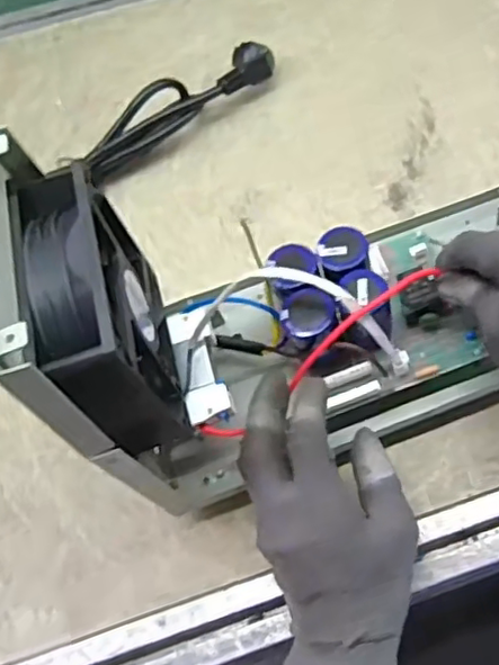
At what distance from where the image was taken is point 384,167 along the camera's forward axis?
56.6cm

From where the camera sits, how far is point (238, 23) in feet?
2.242

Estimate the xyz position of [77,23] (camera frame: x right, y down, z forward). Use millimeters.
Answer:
(-185, -343, 748)

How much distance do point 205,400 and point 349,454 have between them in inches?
3.82

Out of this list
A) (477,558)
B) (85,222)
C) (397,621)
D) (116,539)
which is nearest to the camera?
(85,222)

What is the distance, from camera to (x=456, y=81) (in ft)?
1.946

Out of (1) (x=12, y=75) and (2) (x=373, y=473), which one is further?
(1) (x=12, y=75)

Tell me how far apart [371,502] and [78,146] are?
18.04 inches

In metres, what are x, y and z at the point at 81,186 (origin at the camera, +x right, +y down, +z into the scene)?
(-0.080, -0.074, 0.345)

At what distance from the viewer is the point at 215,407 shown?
0.437 metres

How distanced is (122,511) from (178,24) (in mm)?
497

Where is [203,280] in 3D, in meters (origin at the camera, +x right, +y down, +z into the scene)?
(-0.035, -0.045, 0.571)

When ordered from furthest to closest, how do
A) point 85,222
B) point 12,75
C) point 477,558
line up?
point 12,75
point 477,558
point 85,222

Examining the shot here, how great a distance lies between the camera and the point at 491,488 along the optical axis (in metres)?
0.435

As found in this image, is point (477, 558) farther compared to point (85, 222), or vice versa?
point (477, 558)

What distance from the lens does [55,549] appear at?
495mm

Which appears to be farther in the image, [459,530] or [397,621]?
[459,530]

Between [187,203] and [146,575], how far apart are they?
301mm

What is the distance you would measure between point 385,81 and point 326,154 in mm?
105

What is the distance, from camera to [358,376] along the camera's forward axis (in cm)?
44.2

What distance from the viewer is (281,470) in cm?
38.2

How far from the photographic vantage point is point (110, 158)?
61.5 cm

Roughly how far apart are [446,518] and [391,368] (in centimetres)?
10.3
